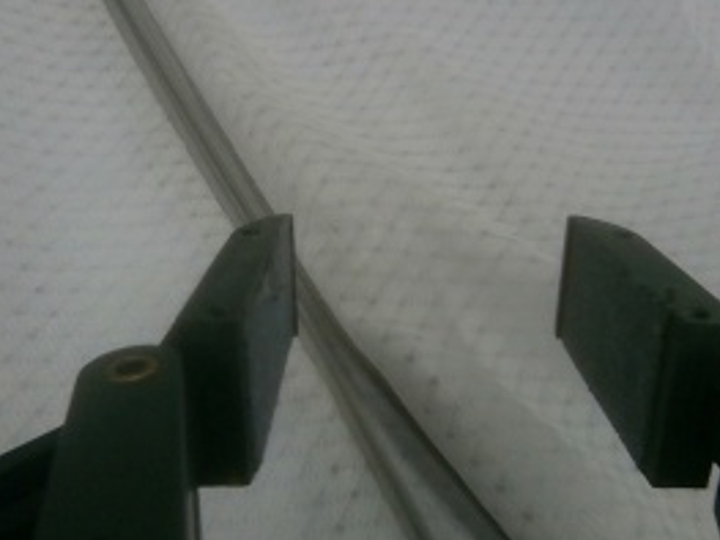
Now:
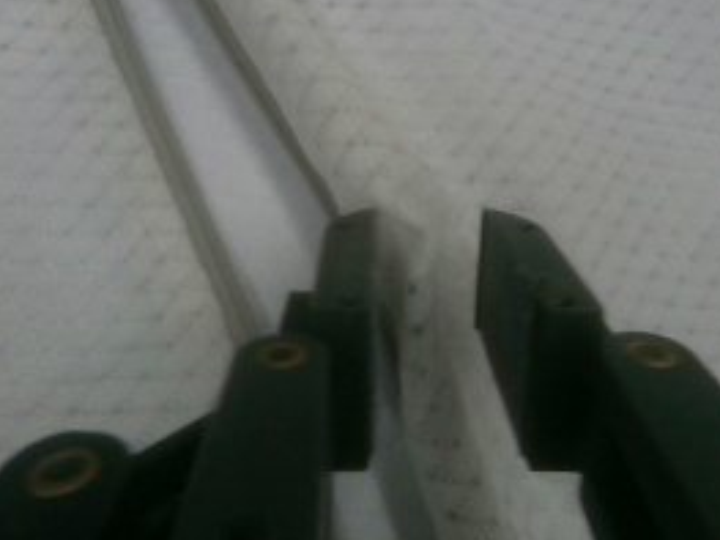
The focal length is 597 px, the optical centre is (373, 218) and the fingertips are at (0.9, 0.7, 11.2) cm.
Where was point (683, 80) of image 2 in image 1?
[603, 84]
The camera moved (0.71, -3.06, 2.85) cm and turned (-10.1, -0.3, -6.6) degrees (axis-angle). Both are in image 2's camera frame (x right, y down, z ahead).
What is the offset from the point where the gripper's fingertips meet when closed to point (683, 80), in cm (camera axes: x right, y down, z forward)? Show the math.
Same point in image 1: (603, 84)
Lens distortion: small
Corrected for the turn = (603, 84) rotated by (10.1, 0.3, 6.6) degrees = (640, -3)
Parallax in y = -3 - 80 = -83 px
Pixels from centre = -3 - 218 = -221 px
Depth = (focal length * move down - pixels from centre * move ahead) / parallax = (597 * (-3.06) - (-221) * 2.85) / (-83) = (-1826.82 - (-629.85)) / (-83) = -1196.97 / (-83) = 14.4 cm
Right of the camera = (x - centre x) * depth / focal length = (683 - 373) * 14.4 / 597 = 7.5 cm
Down from the camera = (y - centre y) * depth / focal length = (80 - 218) * 14.4 / 597 = -3.3 cm
Offset = (right, down, depth) - fingertips = (7.5, -3.3, 14.4) - (0.9, 0.7, 11.2) = (6.6, -4.0, 3.2) cm
If I closed now, would that point be between the fingertips? no
